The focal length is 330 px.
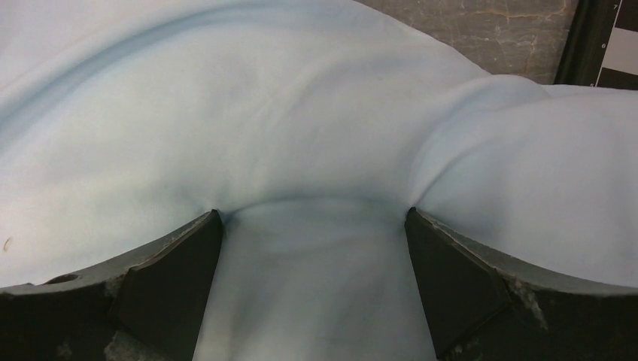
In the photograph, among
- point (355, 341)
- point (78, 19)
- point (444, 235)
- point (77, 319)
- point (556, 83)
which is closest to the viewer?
point (77, 319)

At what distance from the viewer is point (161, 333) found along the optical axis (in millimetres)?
91

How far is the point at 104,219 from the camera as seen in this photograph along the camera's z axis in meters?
0.143

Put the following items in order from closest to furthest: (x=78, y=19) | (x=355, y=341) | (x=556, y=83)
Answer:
(x=355, y=341) → (x=78, y=19) → (x=556, y=83)

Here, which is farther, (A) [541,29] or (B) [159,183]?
(A) [541,29]

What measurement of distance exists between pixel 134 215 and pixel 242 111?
6.7 centimetres

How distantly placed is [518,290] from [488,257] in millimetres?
23

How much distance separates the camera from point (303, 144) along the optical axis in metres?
0.142

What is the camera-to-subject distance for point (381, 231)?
0.484 feet

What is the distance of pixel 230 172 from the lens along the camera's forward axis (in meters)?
0.144

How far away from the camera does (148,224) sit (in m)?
0.144

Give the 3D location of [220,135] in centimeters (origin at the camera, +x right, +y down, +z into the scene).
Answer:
(-4.3, -2.0, 14.4)

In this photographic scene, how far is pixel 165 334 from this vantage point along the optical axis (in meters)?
0.094

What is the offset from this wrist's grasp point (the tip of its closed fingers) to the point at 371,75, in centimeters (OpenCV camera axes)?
(2.7, -6.6, 0.2)

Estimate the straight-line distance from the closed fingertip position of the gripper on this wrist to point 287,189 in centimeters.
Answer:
1.9

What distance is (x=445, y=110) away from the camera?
0.148m

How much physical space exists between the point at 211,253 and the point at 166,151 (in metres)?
0.050

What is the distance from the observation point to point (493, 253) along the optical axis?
3.69 inches

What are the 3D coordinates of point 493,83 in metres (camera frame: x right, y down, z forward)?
(0.084, -0.047, 0.154)

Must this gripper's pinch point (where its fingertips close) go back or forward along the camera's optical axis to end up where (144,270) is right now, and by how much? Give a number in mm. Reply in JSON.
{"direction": "back", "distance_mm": 67}

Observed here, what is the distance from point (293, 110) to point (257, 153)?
0.080 feet

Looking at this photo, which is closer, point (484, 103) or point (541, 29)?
point (484, 103)

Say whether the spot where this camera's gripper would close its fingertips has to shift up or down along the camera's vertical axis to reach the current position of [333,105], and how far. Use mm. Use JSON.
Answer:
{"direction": "up", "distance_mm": 51}

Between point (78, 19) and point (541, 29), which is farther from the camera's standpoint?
point (541, 29)

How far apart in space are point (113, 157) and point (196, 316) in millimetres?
82

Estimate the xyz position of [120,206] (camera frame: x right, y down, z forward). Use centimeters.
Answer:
(-8.8, 1.1, 14.3)
